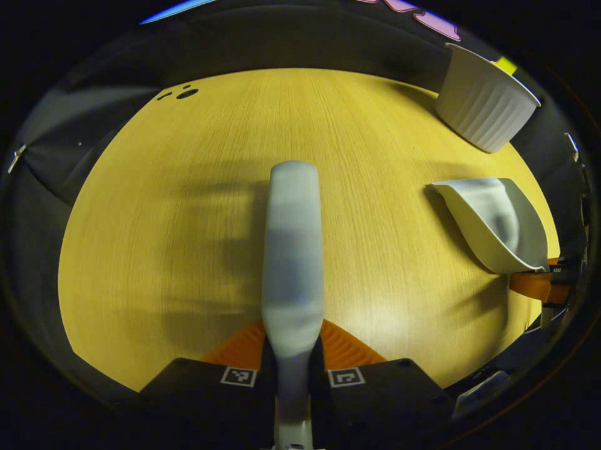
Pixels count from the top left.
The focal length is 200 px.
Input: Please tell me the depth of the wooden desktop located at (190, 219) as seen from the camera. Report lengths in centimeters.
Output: 17cm from the camera.
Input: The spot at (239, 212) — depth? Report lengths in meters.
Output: Roughly 0.18m from the viewpoint.
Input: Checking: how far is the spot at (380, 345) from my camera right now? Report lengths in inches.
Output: Around 5in.
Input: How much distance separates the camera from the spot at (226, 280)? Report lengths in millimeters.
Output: 151mm, roughly.
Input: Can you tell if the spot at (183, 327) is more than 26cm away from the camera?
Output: No.
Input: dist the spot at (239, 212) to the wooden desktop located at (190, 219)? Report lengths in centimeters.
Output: That's roughly 5cm.
